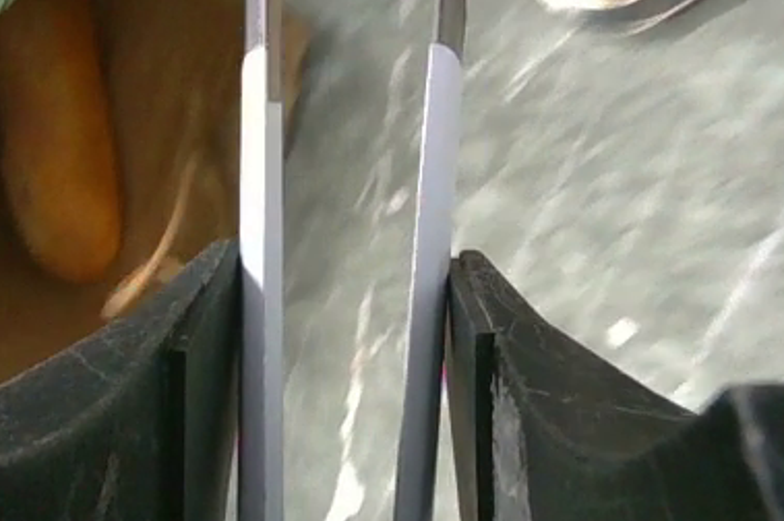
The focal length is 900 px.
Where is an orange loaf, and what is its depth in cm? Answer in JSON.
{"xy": [42, 50], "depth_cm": 51.6}
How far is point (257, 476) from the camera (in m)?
0.127
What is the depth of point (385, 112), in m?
0.386
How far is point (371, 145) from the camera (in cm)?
39.0
